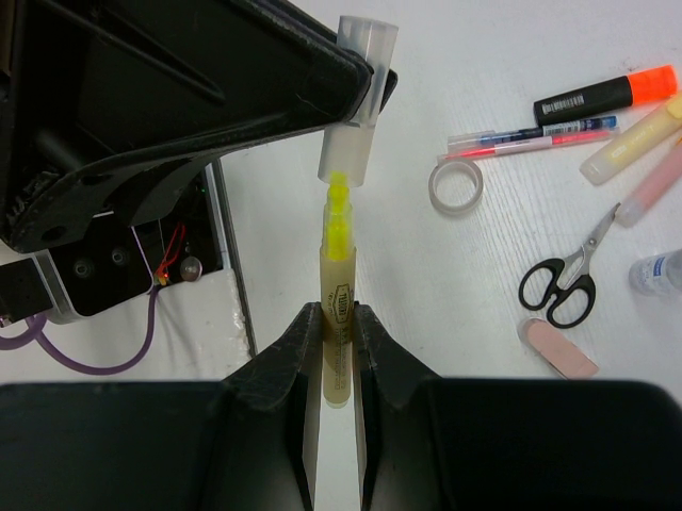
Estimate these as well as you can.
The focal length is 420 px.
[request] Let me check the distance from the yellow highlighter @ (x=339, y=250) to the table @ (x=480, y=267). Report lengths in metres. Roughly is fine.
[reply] 0.30
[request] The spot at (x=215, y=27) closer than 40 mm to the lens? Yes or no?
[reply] No.
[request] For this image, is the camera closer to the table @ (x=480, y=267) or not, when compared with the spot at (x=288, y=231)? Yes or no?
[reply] Yes.
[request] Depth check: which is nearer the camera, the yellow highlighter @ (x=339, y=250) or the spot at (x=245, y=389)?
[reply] spot at (x=245, y=389)
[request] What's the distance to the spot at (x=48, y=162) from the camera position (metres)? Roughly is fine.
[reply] 0.12
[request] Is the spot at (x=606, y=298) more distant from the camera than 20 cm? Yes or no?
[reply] Yes.
